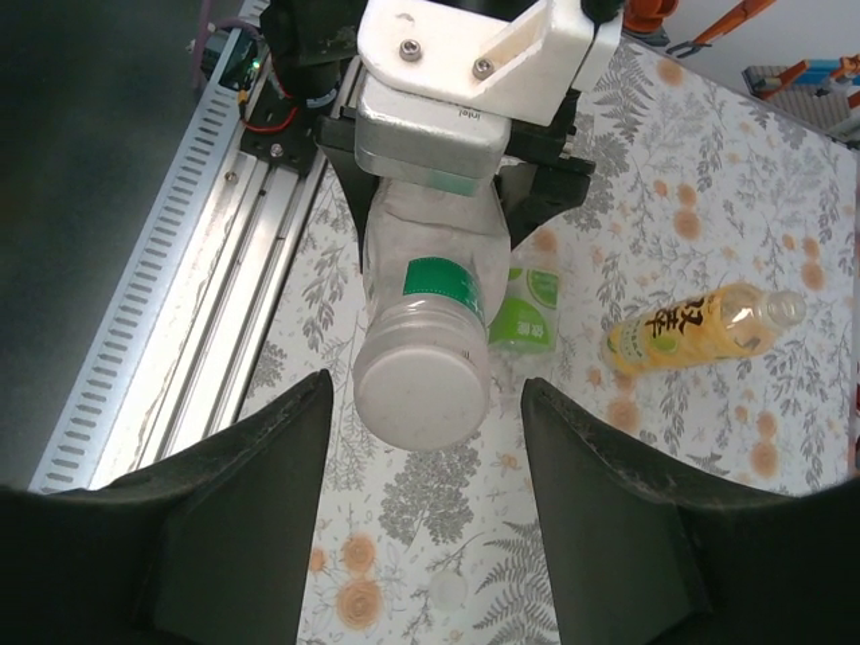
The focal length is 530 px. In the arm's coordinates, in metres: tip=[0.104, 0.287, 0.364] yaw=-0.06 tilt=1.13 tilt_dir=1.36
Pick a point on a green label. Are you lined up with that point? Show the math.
Green label: at (440, 276)
Spot straight below the gripper: (426, 388)
Offset right in the picture ≈ 0.010 m
Offset up in the picture ≈ 0.039 m
Picture right, in the arm's axes = (cos(yaw), sin(yaw)) = (cos(-0.06), sin(-0.06)) = (0.998, -0.060)
Picture up, in the arm's axes = (-sin(yaw), cos(yaw)) = (0.060, 0.998)
Move = offset right * picture right + offset up * picture up = 0.010 * (0.998, -0.060) + 0.039 * (0.060, 0.998) = (0.012, 0.038) m
Goal = tip + move = (0.104, 0.287) + (0.012, 0.038) = (0.116, 0.325) m
Distance to move = sqrt(0.012^2 + 0.038^2) = 0.040 m
Lined up (within 0.02 m)? 0.040 >= 0.02, so no
